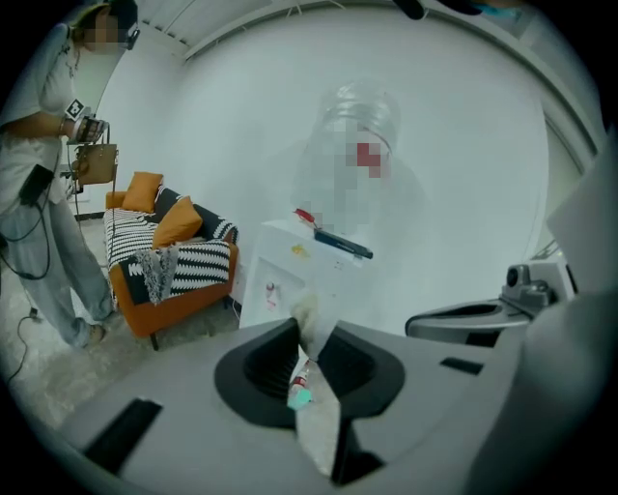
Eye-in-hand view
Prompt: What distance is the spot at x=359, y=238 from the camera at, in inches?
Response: 24.3

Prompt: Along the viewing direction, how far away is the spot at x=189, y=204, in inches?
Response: 33.6

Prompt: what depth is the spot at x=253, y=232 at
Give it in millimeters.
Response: 826

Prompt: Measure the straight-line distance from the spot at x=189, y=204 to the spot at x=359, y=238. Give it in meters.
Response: 1.133

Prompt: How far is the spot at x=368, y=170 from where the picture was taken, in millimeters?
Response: 336

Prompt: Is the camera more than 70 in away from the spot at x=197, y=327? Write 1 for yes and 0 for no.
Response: 0

